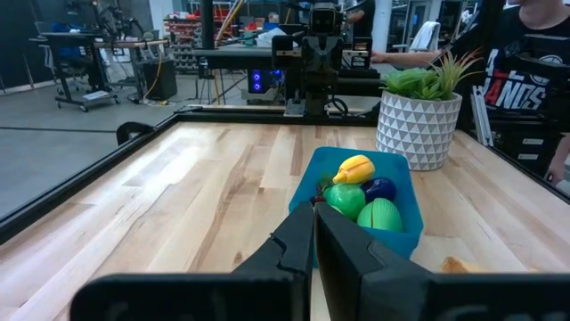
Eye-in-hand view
Could you tell me whether the yellow toy banana would fit into a gap 10 centimetres wide? True or false?
true
